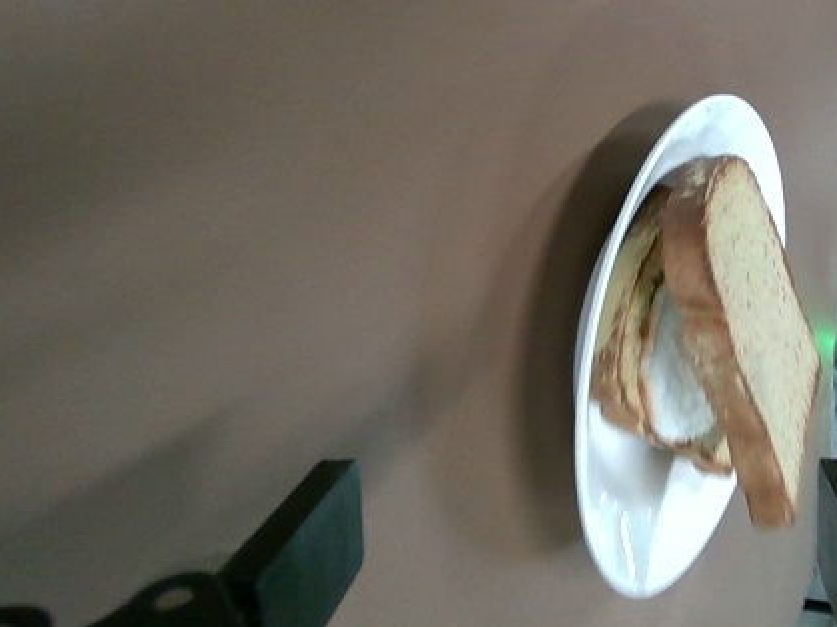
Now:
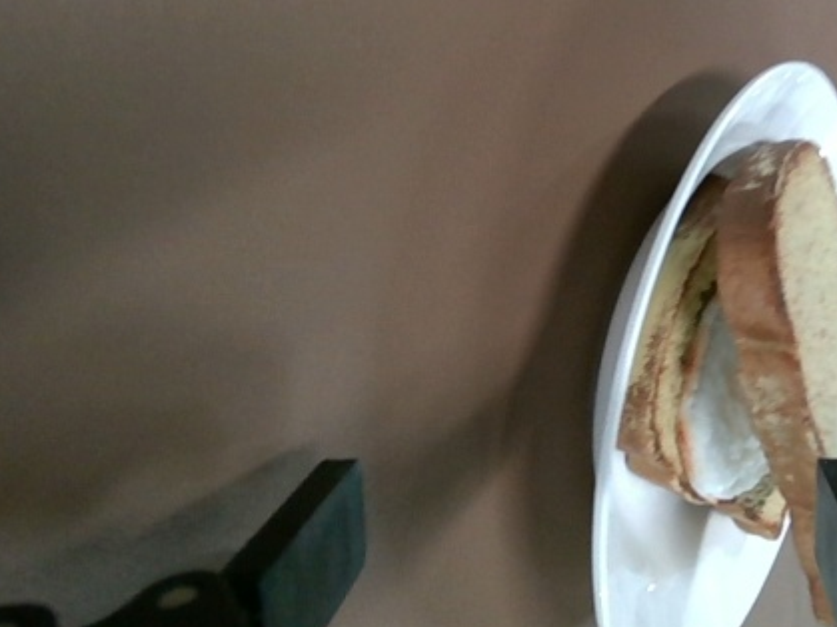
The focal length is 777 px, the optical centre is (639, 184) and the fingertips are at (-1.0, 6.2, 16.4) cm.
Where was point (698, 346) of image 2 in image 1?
[652, 320]
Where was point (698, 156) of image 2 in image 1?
[641, 174]
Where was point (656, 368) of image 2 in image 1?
[619, 336]
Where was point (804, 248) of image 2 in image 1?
[731, 239]
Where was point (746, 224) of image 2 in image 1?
[684, 223]
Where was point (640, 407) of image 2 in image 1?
[608, 367]
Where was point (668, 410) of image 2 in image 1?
[631, 369]
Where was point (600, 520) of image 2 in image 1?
[581, 459]
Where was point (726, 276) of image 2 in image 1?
[669, 262]
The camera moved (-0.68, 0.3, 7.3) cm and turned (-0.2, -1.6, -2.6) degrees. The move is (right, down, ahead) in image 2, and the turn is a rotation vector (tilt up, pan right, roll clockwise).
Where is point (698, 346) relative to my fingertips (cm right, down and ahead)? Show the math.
Same point in image 1: (652, 320)
Lens distortion: small
With the camera's turn undone = (652, 320) rotated by (0.2, 1.6, 2.6) degrees = (668, 318)
Shift in x = 668 - 698 = -30 px
Pixels from centre = 668 - 639 = 29 px
Depth = (focal length * move right - pixels from centre * move ahead) / shift = (777 * (-0.68) - 29 * 7.3) / (-30) = (-528.36 - 211.7) / (-30) = -740.06 / (-30) = 24.7 cm
Right of the camera = (x - centre x) * depth / focal length = (698 - 639) * 24.7 / 777 = 1.9 cm
Down from the camera = (y - centre y) * depth / focal length = (346 - 184) * 24.7 / 777 = 5.1 cm
From the fingertips = (right, down, depth) - fingertips = (1.9, 5.1, 24.7) - (-1.0, 6.2, 16.4) = (2.9, -1.1, 8.3) cm
Between the fingers? no
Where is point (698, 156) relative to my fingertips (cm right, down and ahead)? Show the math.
Same point in image 1: (641, 174)
Lens distortion: small
With the camera's turn undone = (641, 174) rotated by (0.2, 1.6, 2.6) degrees = (663, 172)
Shift in x = 663 - 698 = -35 px
Pixels from centre = 663 - 639 = 24 px
Depth = (focal length * move right - pixels from centre * move ahead) / shift = (777 * (-0.68) - 24 * 7.3) / (-35) = (-528.36 - 175.2) / (-35) = -703.56 / (-35) = 20.1 cm
Right of the camera = (x - centre x) * depth / focal length = (698 - 639) * 20.1 / 777 = 1.5 cm
Down from the camera = (y - centre y) * depth / focal length = (156 - 184) * 20.1 / 777 = -0.7 cm
From the fingertips = (right, down, depth) - fingertips = (1.5, -0.7, 20.1) - (-1.0, 6.2, 16.4) = (2.5, -6.9, 3.7) cm
Between the fingers? no
